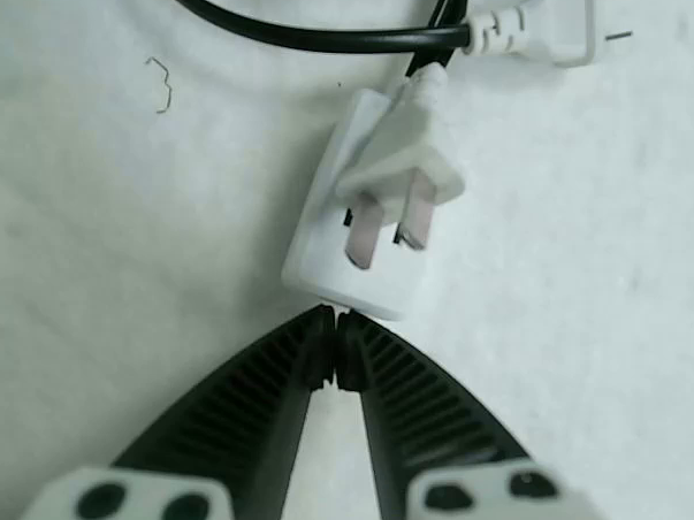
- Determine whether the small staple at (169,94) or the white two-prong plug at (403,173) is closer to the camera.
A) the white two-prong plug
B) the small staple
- A) the white two-prong plug
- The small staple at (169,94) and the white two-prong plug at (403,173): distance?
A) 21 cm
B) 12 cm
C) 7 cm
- C) 7 cm
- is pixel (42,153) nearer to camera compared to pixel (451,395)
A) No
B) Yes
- A) No
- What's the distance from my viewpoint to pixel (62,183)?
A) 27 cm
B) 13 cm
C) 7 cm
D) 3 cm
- B) 13 cm
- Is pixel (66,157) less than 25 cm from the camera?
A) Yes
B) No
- A) Yes
